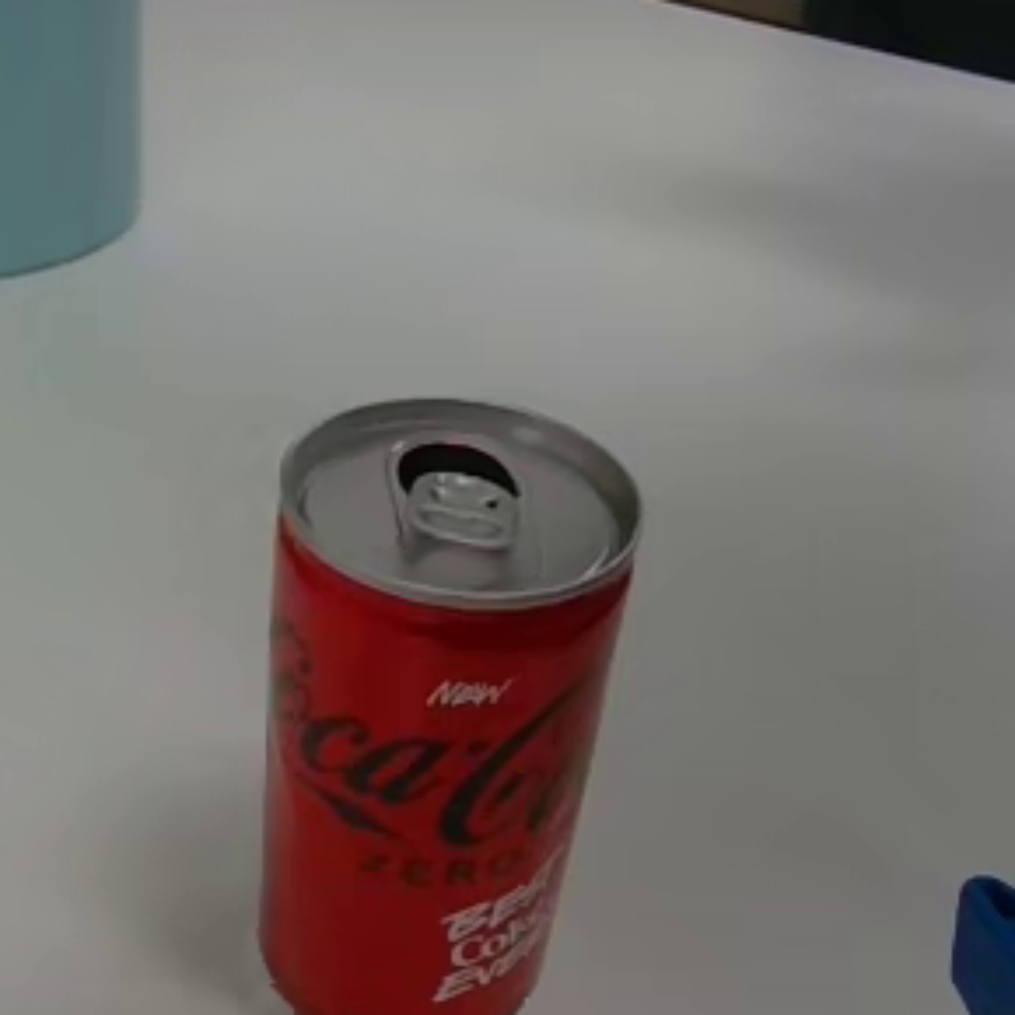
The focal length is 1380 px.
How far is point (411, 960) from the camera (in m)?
0.217
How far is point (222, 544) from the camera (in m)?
0.357
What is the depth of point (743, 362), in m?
0.474
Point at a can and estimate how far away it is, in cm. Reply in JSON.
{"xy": [442, 631], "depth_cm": 18.0}
